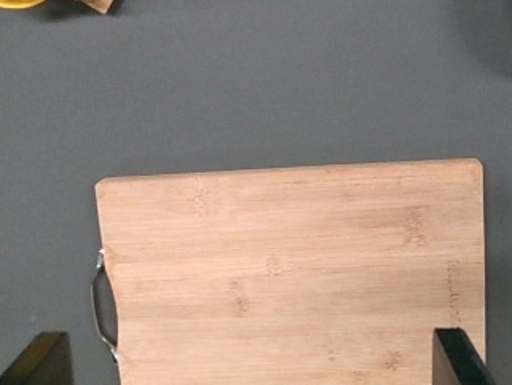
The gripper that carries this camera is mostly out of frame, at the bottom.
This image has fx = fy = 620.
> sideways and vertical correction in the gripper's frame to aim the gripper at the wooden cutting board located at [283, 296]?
You'd move 0.1 cm to the right and 11.1 cm down.
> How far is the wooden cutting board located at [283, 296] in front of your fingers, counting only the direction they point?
Estimated 37.0 cm.
